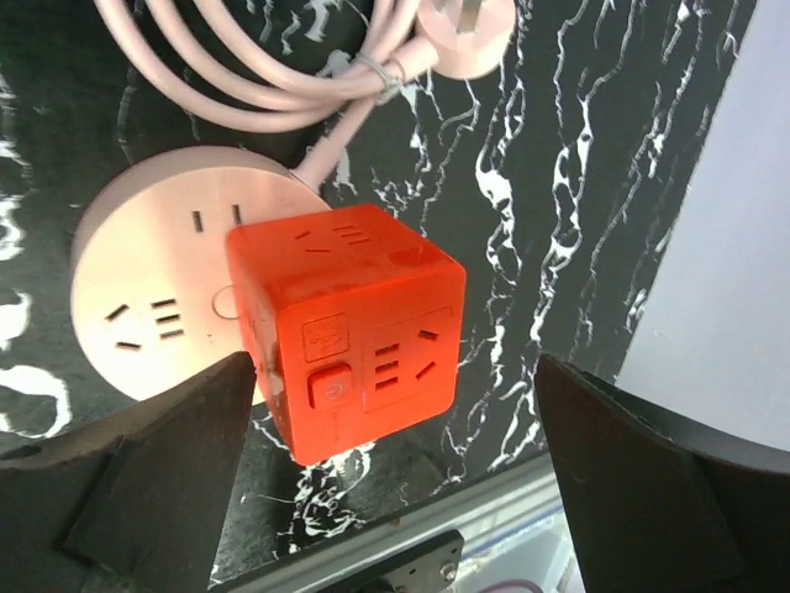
Q: Which way is the red plug cube from the gripper, left or right?
A: Left
Q: How far does the red plug cube lie from the point of view of this shot?
A: 13.0 cm
